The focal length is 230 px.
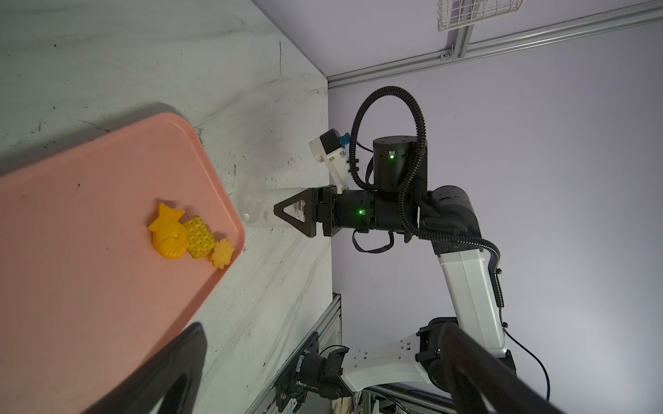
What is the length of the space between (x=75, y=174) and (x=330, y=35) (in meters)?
0.573

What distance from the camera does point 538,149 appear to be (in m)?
0.618

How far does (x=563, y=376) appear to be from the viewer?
636mm

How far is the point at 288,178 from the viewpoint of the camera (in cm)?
55.4

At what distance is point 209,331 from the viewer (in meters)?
0.353

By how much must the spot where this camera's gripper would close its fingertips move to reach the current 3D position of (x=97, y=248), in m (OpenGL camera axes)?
(-0.224, 0.010, -0.132)

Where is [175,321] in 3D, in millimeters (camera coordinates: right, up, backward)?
(-194, -142, -300)

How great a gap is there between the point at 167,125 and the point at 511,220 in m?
0.818

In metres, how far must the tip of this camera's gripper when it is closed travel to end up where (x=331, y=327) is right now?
0.791

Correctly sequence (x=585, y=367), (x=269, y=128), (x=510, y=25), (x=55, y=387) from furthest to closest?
(x=585, y=367), (x=510, y=25), (x=269, y=128), (x=55, y=387)

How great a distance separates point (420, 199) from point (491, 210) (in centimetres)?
50.8

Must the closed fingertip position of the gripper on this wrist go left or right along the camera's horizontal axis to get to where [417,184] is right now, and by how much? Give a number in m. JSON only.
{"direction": "right", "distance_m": 0.120}

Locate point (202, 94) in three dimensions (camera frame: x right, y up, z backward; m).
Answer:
(-0.181, 0.150, -0.339)

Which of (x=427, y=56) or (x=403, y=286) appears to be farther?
(x=403, y=286)

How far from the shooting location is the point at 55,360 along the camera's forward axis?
200mm

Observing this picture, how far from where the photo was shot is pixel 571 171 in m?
0.595

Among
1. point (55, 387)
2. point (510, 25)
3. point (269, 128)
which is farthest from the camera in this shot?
point (510, 25)

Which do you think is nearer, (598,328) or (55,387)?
(55,387)

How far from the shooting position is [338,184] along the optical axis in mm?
367

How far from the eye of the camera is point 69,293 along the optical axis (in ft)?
0.686

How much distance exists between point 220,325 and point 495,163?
2.519ft

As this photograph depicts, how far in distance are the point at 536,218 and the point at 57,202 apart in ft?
3.003

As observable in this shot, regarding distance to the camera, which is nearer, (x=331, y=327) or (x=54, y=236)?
(x=54, y=236)

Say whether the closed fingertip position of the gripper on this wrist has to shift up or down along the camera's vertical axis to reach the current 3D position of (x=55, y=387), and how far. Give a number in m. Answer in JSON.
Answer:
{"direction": "down", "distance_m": 0.099}

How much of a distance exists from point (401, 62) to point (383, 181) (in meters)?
0.575

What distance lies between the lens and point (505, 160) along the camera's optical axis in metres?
0.650

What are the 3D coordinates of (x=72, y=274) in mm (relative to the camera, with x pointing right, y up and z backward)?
(-231, -60, -211)
